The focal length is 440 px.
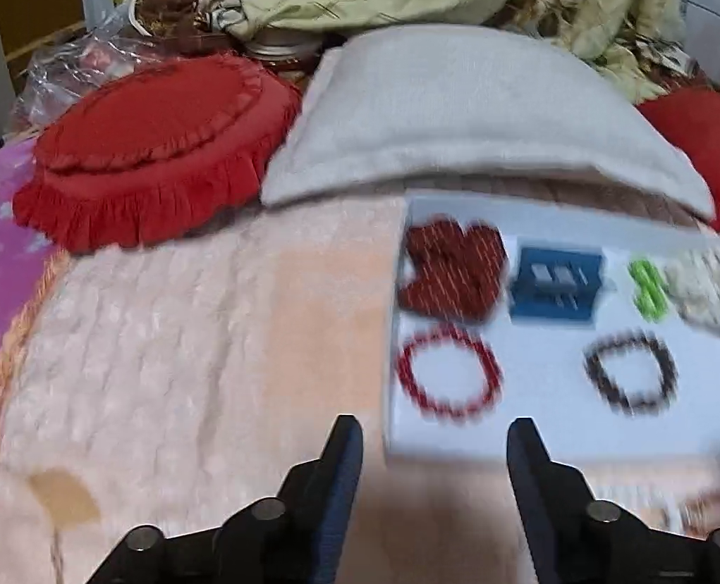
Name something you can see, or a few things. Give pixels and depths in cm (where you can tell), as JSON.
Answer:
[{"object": "bed", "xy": [171, 360], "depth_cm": 27.6}, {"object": "dark bead bracelet", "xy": [630, 374]}, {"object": "red bead bracelet", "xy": [449, 375]}]

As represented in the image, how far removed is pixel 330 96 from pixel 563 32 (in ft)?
2.256

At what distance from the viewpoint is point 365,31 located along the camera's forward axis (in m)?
0.639

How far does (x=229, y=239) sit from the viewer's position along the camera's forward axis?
0.351m

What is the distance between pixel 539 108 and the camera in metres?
0.329

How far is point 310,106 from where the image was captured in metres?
0.402

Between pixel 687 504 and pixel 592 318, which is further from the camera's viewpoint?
pixel 592 318

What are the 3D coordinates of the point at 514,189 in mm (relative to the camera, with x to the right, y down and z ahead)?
(148, -103, 399)

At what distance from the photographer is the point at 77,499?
0.208 metres

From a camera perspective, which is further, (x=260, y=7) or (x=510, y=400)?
(x=260, y=7)

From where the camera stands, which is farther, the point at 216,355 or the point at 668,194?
the point at 668,194

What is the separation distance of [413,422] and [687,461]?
0.598 ft

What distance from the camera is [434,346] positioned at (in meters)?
0.276

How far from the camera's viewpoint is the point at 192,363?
274 mm

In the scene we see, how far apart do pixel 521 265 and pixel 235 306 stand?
0.199 metres

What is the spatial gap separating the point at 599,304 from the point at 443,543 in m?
0.211

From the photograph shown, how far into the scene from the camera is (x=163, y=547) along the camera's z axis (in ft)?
0.229

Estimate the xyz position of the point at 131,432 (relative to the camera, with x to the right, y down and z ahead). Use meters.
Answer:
(-0.149, 0.085, 0.240)
